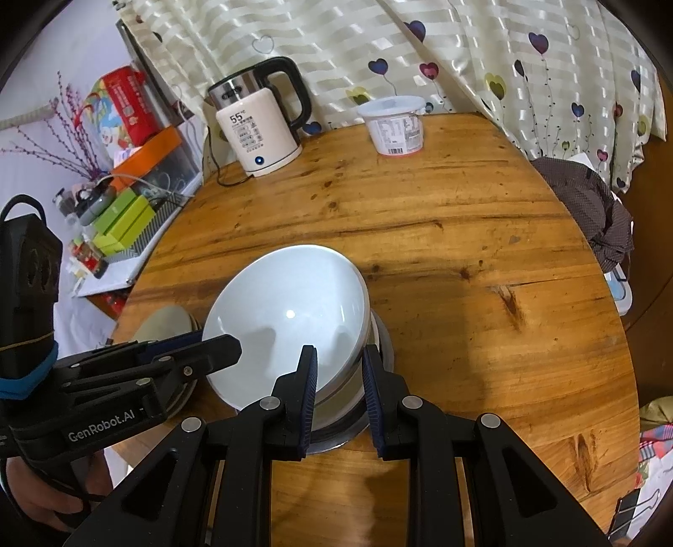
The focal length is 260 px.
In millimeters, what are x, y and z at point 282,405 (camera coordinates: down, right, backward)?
(38, -17, -75)

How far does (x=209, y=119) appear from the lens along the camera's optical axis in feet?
1.703

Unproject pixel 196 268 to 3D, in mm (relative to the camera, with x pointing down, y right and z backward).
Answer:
(-29, -227, -377)

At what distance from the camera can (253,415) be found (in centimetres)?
7.1

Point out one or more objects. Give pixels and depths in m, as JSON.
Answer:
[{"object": "steel bowl", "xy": [385, 341], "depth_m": 0.170}, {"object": "cluttered shelf", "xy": [126, 202], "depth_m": 0.511}]

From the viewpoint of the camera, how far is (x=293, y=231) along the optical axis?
0.344 meters

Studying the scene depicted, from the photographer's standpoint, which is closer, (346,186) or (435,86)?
(346,186)

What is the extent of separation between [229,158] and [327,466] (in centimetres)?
82.4

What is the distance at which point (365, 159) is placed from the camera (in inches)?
16.31

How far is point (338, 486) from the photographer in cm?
15.0

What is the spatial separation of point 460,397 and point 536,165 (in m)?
0.681

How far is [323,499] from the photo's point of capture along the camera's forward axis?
14.6 centimetres

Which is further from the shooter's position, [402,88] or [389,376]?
[402,88]

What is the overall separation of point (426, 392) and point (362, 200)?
25.8cm

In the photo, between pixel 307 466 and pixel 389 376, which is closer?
pixel 389 376

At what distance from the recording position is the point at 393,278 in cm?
24.8

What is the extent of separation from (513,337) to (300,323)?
0.565 feet

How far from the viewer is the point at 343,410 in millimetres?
139
